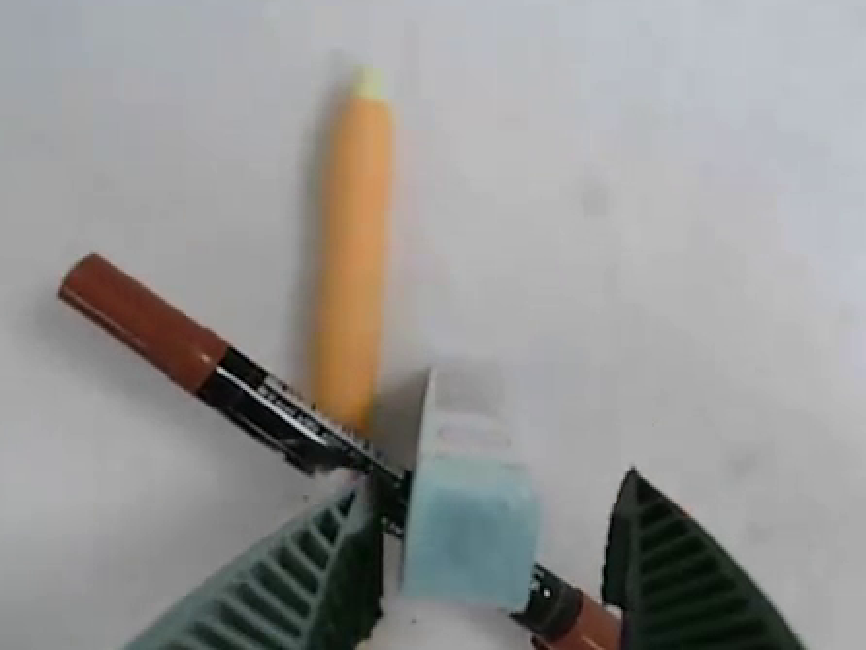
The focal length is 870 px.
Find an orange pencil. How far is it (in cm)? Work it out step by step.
Pixel: (352, 253)
Edges: (322, 248), (384, 252)
Span in pixels = sqrt((384 - 322)**2 + (252 - 248)**2) = 62 px
True span ~ 1.1 cm
Distance from the camera = focal length * true span / span in pixels = 870 * 1.1 / 62 = 15.4 cm
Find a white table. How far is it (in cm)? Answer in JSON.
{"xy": [785, 115], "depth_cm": 15.3}
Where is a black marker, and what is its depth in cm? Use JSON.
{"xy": [212, 357], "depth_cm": 15.0}
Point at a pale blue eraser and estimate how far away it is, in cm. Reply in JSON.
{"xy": [465, 511], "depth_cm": 11.6}
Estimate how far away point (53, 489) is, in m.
0.170
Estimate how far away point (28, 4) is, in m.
0.152
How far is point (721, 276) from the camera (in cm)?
15.9
